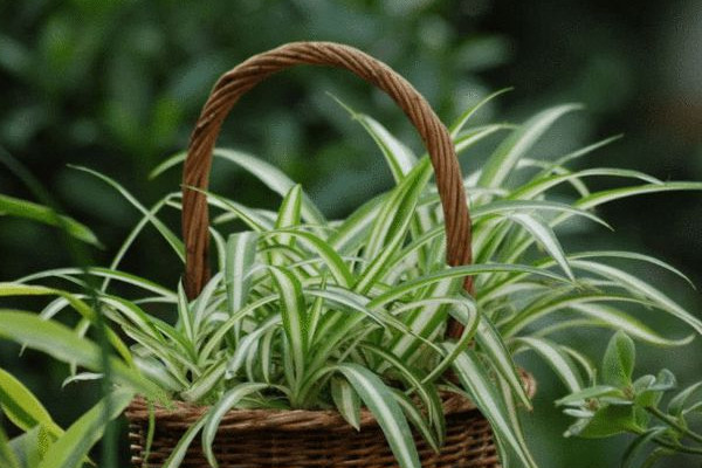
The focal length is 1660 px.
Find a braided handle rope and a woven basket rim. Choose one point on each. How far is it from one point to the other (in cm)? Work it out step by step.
Braided handle rope: pixel (363, 70), depth ≈ 116.3 cm
Woven basket rim: pixel (283, 417), depth ≈ 109.2 cm
Offset across the image ≈ 24.0 cm
Depth offset = 116.3 - 109.2 = 7.1 cm
Straight-line distance = sqrt(offset across the image^2 + depth offset^2) = sqrt(24.0^2 + 7.1^2) = 25.0 cm
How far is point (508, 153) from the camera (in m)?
1.293
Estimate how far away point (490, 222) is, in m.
1.225
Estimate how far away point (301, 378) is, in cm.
113.1
